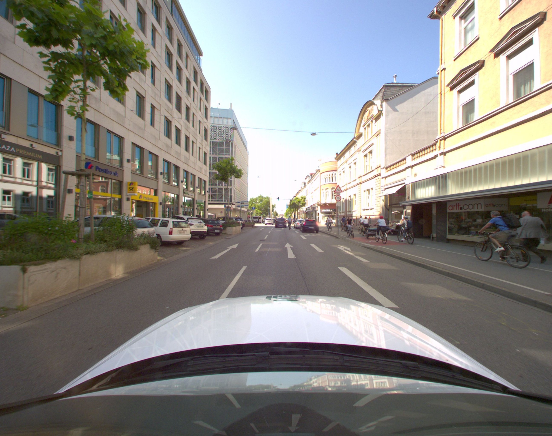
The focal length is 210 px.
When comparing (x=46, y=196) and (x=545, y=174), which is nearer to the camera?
(x=545, y=174)

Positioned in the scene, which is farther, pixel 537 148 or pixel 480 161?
pixel 480 161

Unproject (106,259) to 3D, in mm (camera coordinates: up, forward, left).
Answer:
(-1087, 5285, 4435)

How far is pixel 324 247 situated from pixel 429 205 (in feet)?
33.6

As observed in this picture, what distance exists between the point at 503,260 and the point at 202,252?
37.4 feet

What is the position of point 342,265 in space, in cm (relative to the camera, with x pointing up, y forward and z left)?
(-161, 687, -210)

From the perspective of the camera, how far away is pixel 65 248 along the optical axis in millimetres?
4376

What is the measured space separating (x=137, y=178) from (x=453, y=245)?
974 inches

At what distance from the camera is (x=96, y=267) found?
499cm

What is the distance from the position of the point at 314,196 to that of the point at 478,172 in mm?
50184

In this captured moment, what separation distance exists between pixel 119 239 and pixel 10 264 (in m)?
2.17

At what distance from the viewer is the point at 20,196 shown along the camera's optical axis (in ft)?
97.2

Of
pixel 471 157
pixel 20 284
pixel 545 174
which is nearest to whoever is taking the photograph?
pixel 20 284

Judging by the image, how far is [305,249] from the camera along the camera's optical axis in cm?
1017

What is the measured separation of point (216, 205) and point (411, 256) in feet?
161

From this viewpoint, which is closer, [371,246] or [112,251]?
[112,251]

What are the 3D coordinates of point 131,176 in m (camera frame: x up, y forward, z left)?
(3.55, 18.56, 13.36)

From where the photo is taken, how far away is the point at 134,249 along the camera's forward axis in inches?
244

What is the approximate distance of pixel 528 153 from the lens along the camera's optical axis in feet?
26.8

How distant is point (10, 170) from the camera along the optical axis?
94.0 ft

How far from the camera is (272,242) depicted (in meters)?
13.1

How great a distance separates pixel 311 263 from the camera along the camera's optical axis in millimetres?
7082

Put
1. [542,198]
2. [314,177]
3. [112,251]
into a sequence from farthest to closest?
1. [314,177]
2. [542,198]
3. [112,251]
